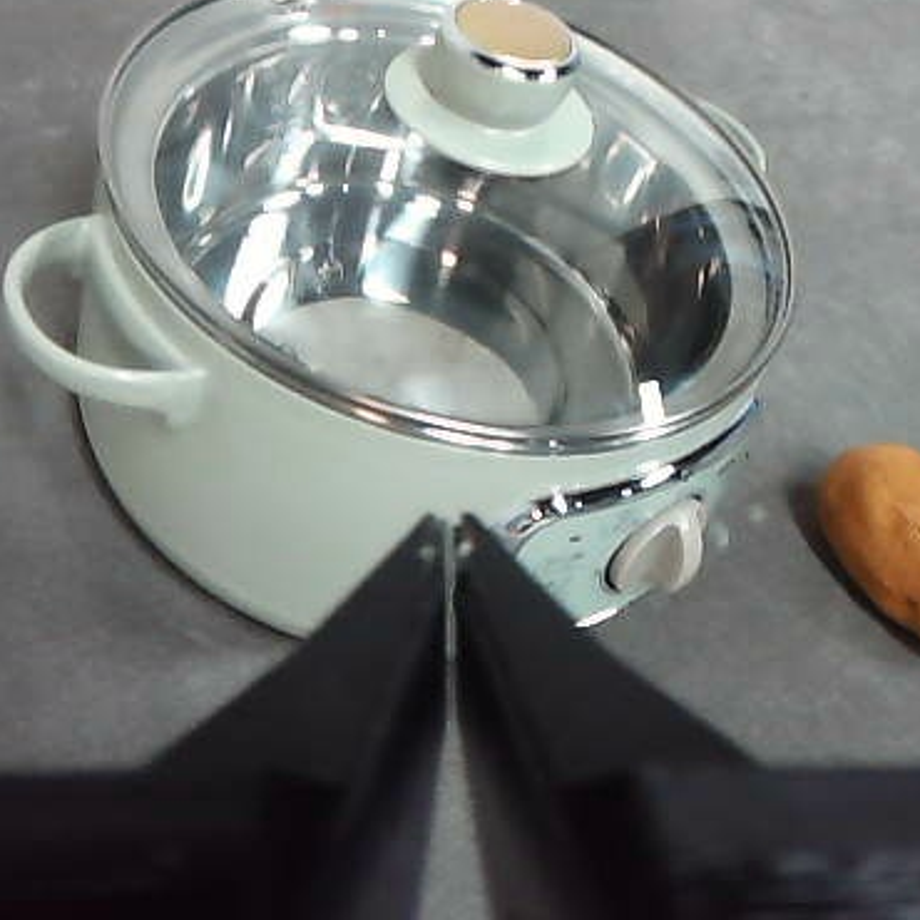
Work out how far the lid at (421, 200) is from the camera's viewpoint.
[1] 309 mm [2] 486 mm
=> [2]
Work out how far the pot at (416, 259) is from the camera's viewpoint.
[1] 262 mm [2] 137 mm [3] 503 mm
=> [3]
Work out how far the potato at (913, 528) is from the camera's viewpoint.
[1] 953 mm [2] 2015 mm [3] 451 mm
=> [3]
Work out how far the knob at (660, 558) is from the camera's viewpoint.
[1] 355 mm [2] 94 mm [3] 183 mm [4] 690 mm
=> [1]
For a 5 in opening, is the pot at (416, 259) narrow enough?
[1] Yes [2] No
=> [2]
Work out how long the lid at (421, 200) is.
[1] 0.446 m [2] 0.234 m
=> [2]
